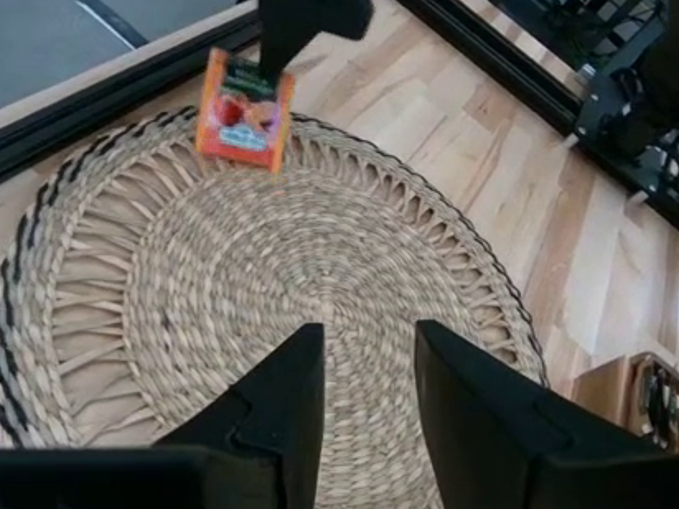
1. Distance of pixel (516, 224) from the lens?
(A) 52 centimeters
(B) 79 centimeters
(A) 52 centimeters
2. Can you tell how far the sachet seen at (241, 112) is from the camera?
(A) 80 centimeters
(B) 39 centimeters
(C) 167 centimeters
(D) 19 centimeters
(B) 39 centimeters
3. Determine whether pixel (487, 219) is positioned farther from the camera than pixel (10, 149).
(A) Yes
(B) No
(A) Yes
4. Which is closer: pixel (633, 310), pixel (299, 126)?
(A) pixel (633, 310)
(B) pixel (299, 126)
(B) pixel (299, 126)
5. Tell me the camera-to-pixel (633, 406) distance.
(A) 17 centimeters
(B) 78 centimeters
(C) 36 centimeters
(C) 36 centimeters
